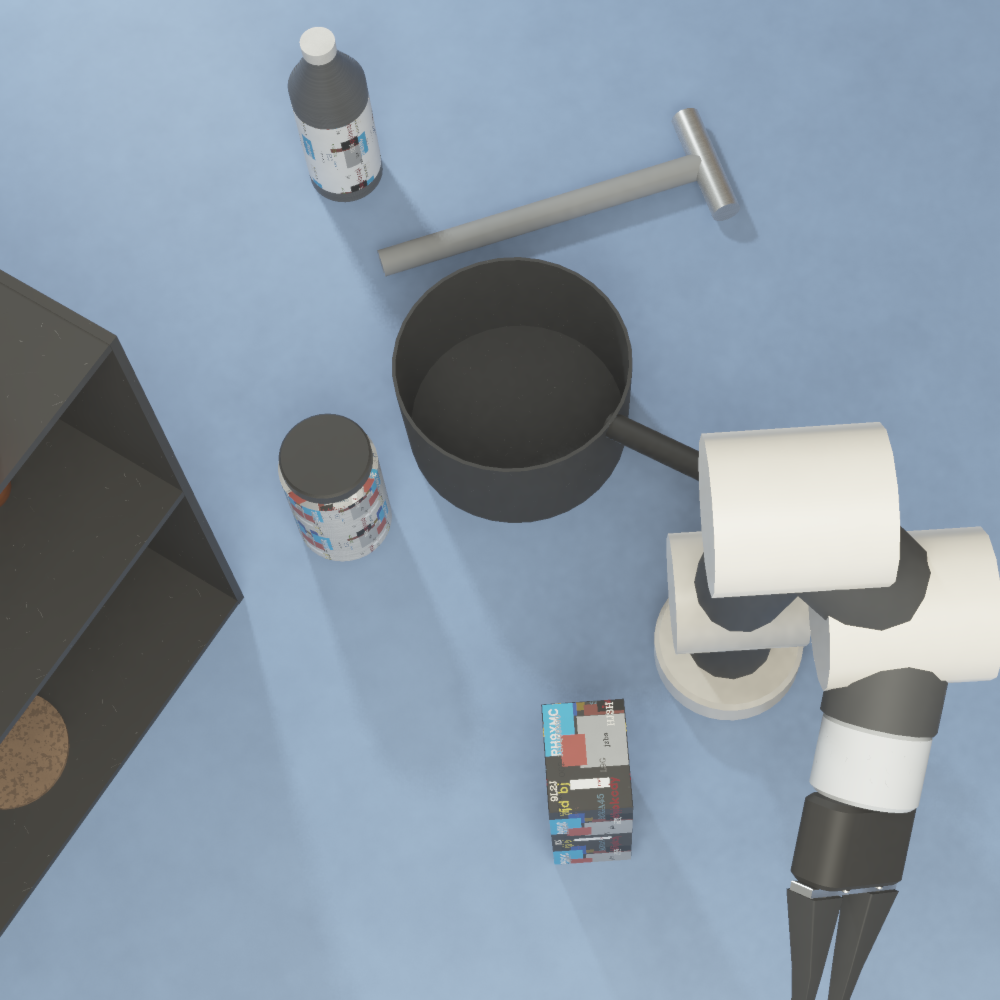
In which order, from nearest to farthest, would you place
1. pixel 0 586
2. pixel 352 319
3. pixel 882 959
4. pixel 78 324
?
1. pixel 78 324
2. pixel 0 586
3. pixel 882 959
4. pixel 352 319

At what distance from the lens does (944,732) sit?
160.3 cm

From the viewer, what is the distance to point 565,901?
5.132 feet

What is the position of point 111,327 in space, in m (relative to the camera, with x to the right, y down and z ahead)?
(-0.354, -0.157, 1.793)

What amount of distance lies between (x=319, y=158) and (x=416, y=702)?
0.504 meters

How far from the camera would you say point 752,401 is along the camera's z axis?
173.0cm

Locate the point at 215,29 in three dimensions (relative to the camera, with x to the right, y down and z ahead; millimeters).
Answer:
(-278, -459, 1918)

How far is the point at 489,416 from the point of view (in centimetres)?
173.3

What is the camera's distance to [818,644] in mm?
1193

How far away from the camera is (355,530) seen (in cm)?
163.0

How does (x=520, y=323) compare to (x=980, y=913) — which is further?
(x=520, y=323)

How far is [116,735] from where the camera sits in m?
1.630

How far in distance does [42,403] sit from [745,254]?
0.774 metres

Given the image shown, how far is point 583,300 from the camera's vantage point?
1.685 meters

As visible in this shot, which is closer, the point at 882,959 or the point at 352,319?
the point at 882,959

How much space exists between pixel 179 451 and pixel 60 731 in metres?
0.272

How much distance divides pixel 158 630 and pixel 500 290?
16.32 inches
